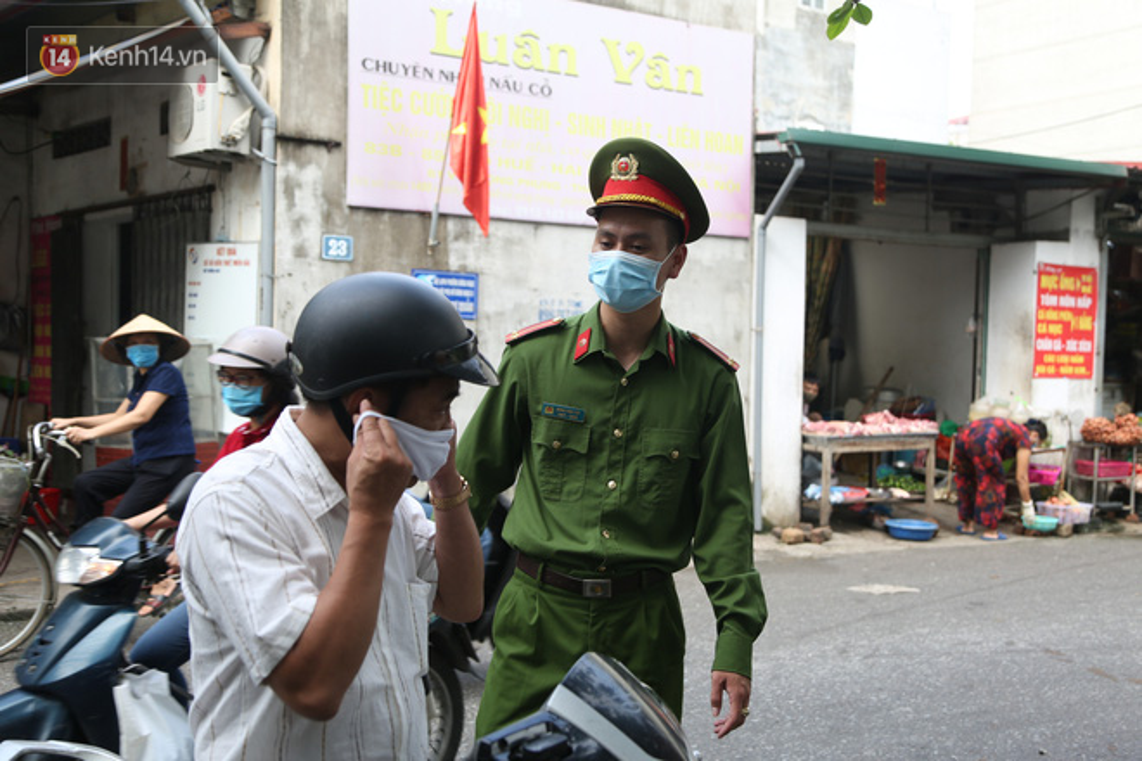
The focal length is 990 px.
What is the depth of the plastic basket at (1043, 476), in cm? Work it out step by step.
Opposite edges: (1028, 471), (1061, 473)
True size ≈ 34.9 cm
Size in the image = √((1061 − 1028)² + (473 − 471)²) = 33 px
Distance from the camera = focal length × true size / size in the image = 990 × 34.9 / 33 = 1047.0 cm
